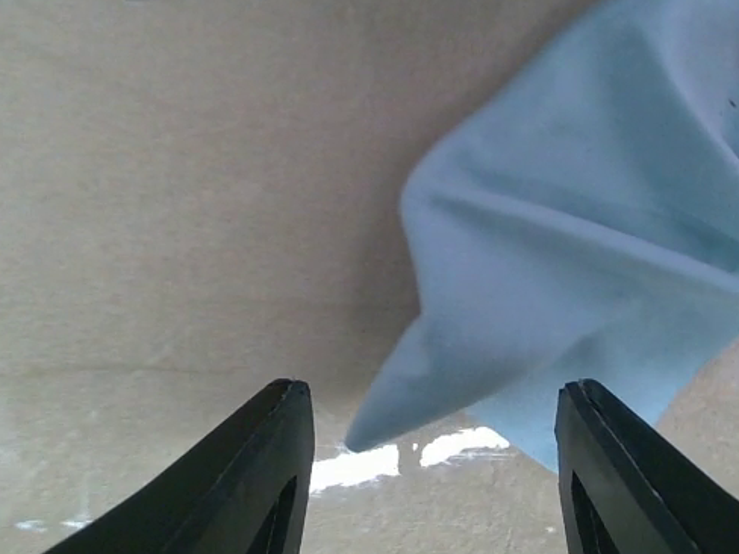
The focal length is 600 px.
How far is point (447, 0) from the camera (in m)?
0.109
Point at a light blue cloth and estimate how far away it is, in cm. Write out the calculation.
Position in the image: (608, 221)
Opposite edges: (493, 101), (682, 386)
Apparent size = √((682 − 493)² + (386 − 101)²) = 342 px
Physical size ≈ 6.7 cm
Distance from the camera = focal length × physical size / apparent size = 600 × 6.7 / 342 = 11.8 cm
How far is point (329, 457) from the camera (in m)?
0.118
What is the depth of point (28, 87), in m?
0.107
